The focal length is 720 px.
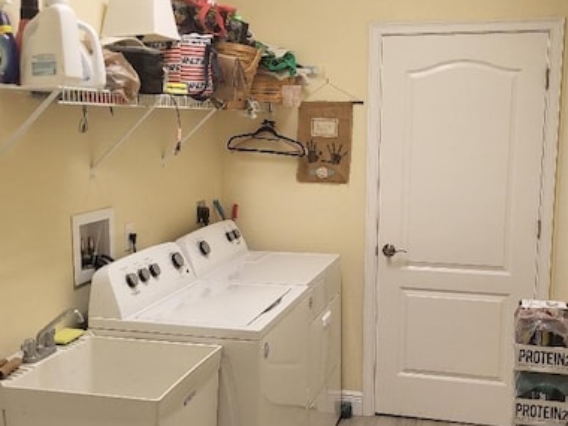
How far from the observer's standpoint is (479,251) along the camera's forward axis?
3.71 meters

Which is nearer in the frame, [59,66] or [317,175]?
[59,66]

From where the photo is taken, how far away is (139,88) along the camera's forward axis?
2582 millimetres

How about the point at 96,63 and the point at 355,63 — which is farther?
the point at 355,63

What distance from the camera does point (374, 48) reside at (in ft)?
12.3

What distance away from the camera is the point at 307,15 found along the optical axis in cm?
383

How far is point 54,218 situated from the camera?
2.47 meters

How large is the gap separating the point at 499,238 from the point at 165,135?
5.79ft

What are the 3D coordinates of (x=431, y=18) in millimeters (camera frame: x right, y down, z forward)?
(747, -983, 3663)

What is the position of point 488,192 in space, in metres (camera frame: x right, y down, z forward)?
(1.05, -0.11, 3.67)

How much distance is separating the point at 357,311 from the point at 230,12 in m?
1.72

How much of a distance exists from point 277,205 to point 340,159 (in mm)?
435

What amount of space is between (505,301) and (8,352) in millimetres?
2487

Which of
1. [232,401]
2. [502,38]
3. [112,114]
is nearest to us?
[232,401]

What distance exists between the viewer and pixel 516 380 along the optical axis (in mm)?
2446

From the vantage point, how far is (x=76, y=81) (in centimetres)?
208

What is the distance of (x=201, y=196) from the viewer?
3.76 metres

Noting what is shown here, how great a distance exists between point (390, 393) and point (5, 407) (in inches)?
94.0

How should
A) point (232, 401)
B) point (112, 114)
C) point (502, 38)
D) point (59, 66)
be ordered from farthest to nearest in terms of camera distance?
point (502, 38), point (112, 114), point (232, 401), point (59, 66)

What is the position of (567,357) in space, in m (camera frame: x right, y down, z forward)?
(0.94, 0.48, 2.34)

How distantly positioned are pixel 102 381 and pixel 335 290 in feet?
5.13

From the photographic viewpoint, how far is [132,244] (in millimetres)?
2986

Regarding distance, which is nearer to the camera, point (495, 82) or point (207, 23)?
point (207, 23)
